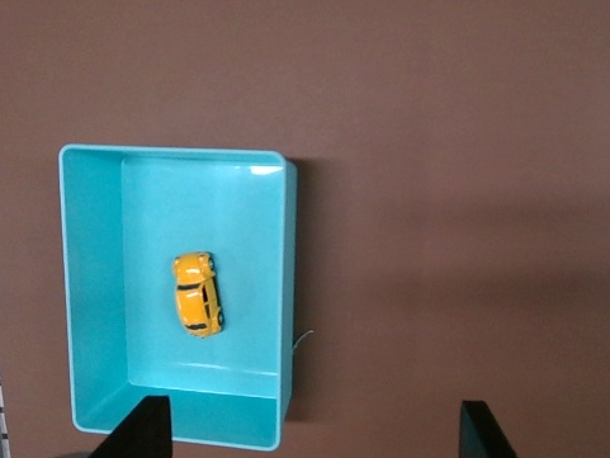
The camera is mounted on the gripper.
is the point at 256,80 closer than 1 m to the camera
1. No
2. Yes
2. Yes
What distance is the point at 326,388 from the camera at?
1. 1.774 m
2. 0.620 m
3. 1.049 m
2. 0.620 m
